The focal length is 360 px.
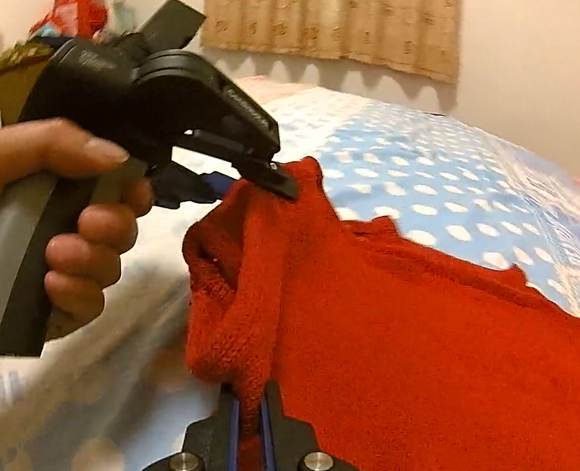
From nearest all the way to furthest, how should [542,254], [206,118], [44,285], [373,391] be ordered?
[44,285] → [206,118] → [373,391] → [542,254]

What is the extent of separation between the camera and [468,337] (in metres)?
0.23

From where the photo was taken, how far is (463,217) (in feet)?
1.41

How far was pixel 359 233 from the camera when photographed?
13.19 inches

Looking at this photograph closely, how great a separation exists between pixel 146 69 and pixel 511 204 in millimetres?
576

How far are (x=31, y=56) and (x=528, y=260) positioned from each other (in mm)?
1926

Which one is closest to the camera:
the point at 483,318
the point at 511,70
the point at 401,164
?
the point at 483,318

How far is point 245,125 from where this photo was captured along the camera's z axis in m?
0.17

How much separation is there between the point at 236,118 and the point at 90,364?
0.561 feet

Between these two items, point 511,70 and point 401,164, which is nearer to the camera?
point 401,164

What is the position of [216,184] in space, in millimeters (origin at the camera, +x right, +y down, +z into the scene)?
(-50, -36, 245)

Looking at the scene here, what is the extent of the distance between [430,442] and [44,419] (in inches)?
8.65

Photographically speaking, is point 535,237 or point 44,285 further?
point 535,237

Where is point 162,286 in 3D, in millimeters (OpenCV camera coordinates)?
(-98, 38, 263)

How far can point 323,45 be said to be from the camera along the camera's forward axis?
6.027 feet

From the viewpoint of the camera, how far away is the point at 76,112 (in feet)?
0.39

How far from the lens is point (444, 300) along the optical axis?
266 mm

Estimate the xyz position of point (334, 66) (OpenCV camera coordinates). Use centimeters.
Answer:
(28.8, -101.9, 198.1)

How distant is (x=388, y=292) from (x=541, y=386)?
0.14 metres

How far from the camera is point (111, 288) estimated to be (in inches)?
10.04

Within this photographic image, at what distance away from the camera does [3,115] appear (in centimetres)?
137.5

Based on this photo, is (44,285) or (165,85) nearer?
(44,285)

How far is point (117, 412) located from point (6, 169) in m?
0.14
